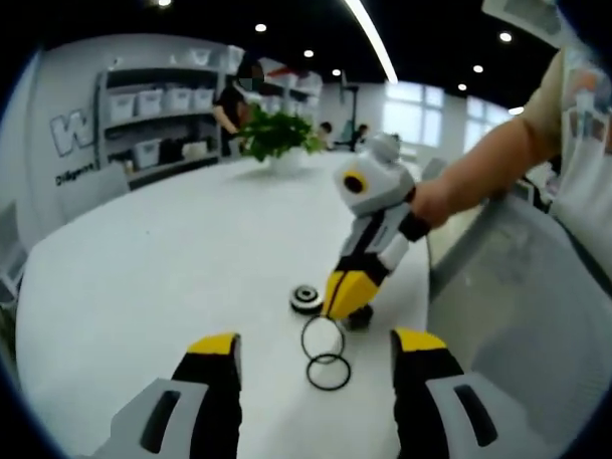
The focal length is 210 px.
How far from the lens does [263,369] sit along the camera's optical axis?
0.18 m

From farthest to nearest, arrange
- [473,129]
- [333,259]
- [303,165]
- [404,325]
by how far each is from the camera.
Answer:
[473,129] → [303,165] → [333,259] → [404,325]

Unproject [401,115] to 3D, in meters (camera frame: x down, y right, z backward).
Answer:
(-2.685, 2.191, -4.100)

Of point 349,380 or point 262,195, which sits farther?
point 262,195

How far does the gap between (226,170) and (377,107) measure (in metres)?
4.62

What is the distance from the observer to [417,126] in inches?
158.81

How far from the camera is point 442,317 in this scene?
258 mm

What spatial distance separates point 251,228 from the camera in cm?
45.6

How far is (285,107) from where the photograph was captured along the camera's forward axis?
3.24 meters

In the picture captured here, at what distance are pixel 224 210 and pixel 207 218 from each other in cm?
6.1

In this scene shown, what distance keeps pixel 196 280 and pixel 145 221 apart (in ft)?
1.18

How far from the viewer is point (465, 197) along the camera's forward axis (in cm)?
22.0

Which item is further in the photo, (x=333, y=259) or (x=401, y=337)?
(x=333, y=259)

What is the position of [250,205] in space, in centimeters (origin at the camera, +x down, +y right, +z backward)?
(-6.8, -15.6, -58.6)

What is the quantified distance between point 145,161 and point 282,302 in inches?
90.91

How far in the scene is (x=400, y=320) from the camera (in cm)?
23.8

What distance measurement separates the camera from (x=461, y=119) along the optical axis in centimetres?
349.3

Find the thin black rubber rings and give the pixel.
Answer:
(327, 357)
